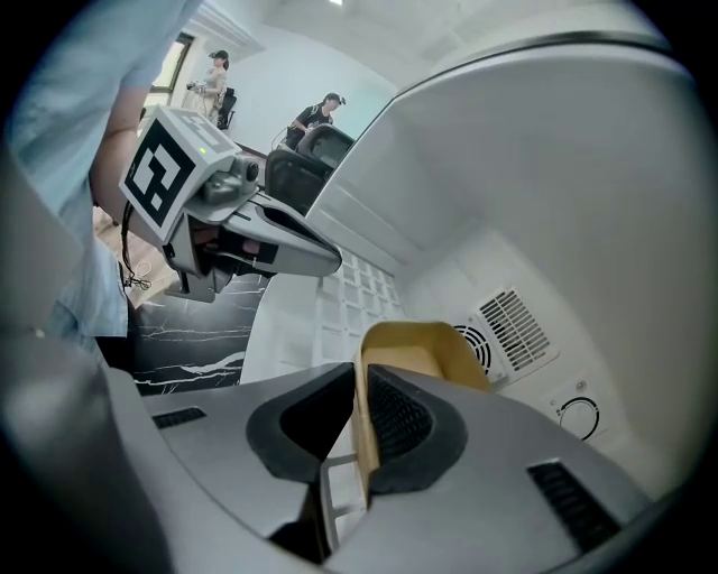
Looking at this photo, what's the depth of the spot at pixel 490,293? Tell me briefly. The spot at pixel 490,293 has a depth from the camera of 19.0cm.
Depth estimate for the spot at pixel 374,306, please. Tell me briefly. Relative to the camera, the spot at pixel 374,306 sits at a depth of 24.0cm.
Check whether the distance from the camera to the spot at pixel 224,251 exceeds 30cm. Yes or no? no
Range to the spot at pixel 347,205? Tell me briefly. Measured from the camera, the spot at pixel 347,205 is 21.7cm away.
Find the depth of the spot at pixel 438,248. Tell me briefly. The spot at pixel 438,248 lies at roughly 27.9cm from the camera.
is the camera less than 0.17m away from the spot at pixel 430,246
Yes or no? no
